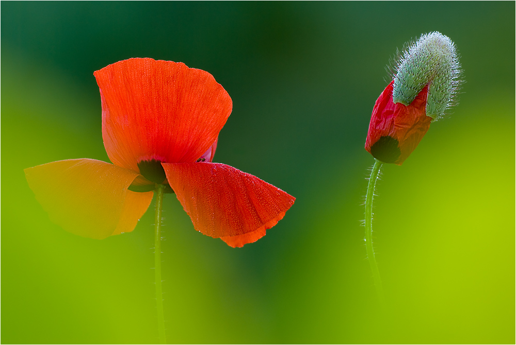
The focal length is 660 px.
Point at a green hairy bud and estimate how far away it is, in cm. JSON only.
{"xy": [429, 72], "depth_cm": 14.3}
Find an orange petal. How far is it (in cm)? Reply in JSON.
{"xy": [159, 111], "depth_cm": 15.5}
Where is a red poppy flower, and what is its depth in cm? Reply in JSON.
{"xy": [159, 153], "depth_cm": 15.8}
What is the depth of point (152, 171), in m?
0.159
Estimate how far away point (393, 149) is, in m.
0.158
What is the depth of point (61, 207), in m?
0.155
